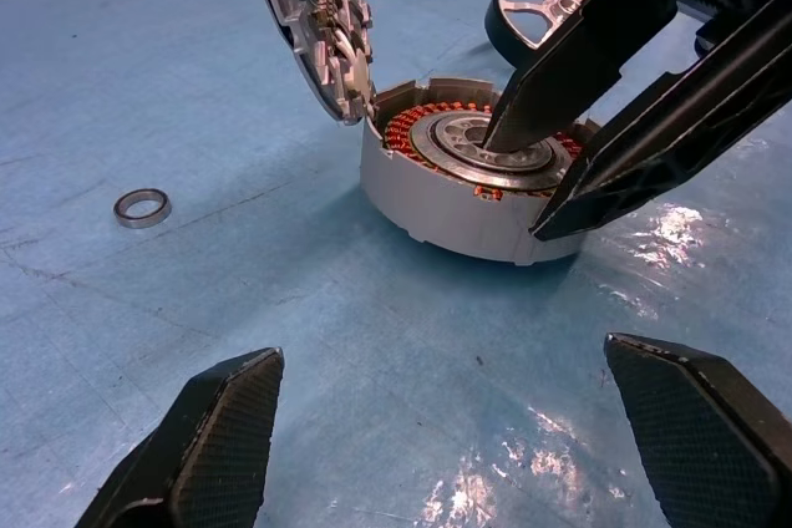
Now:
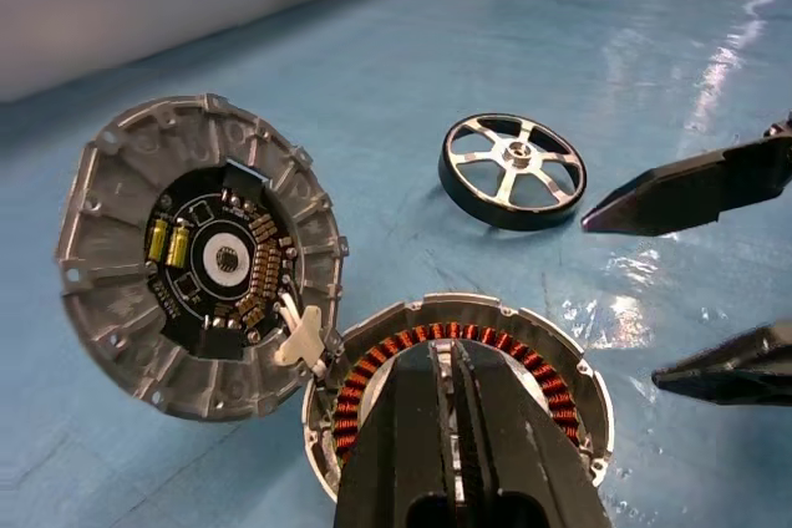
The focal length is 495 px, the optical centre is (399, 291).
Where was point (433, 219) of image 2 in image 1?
[470, 69]
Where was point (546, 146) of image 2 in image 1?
hidden
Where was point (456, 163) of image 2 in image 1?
[504, 8]
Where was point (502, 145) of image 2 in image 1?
[553, 0]
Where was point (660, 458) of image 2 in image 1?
[671, 270]
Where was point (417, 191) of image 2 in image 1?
[459, 47]
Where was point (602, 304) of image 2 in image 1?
hidden
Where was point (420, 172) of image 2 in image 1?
[465, 33]
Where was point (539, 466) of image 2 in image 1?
on the gripper
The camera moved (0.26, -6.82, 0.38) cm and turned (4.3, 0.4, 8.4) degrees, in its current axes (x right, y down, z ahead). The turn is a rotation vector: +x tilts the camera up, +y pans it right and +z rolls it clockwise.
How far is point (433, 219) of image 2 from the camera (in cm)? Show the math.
Same point in image 1: (470, 69)
Lens distortion: small
With the camera's turn undone = (470, 69) rotated by (-4.3, -0.4, -8.4) degrees = (435, 105)
Shift in y = 105 - 219 = -114 px
Pixels from centre = 105 - 291 = -186 px
Depth = (focal length · move down - pixels from centre · move ahead) / shift = (495 · (-6.82) - (-186) · 0.38) / (-114) = (-3375.9 - (-70.68)) / (-114) = -3305.22 / (-114) = 29.0 cm
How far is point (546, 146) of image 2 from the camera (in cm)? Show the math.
Same point in image 1: hidden, so can't triangulate
Depth ≈ 29.9 cm
